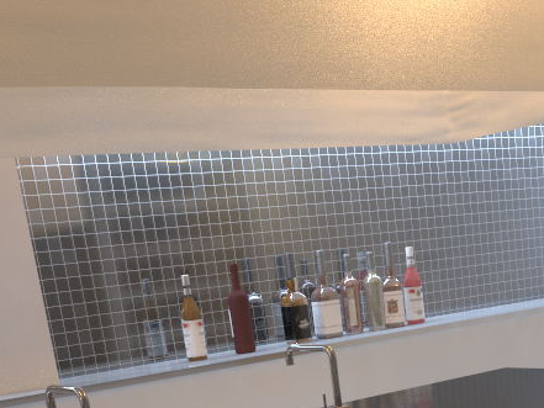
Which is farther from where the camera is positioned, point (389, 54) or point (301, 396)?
point (301, 396)

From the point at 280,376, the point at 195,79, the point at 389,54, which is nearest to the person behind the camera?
the point at 195,79

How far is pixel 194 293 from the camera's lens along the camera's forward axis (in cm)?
227

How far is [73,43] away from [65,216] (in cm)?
124

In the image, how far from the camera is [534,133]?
289cm

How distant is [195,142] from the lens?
1492 mm

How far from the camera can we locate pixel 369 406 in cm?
155

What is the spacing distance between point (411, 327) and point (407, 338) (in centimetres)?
6

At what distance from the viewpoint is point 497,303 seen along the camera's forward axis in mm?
2768

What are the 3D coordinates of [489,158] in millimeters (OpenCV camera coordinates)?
(563, -115, 2791)

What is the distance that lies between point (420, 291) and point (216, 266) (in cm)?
50

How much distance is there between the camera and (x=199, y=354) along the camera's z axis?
2.14m

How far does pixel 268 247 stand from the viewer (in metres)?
2.39

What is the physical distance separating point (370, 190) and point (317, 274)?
309mm

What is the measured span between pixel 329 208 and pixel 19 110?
121 cm

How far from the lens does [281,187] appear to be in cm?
243

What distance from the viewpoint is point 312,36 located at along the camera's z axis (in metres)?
1.07

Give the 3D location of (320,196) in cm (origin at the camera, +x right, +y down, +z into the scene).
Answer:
(11, -1, 248)

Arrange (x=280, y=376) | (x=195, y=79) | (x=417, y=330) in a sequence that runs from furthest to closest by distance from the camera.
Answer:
(x=417, y=330)
(x=280, y=376)
(x=195, y=79)

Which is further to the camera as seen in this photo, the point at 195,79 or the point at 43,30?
the point at 195,79

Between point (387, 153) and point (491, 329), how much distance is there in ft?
1.60

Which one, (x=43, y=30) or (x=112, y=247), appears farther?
(x=112, y=247)

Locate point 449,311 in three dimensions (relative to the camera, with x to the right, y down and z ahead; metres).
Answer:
(0.45, 0.26, 2.67)
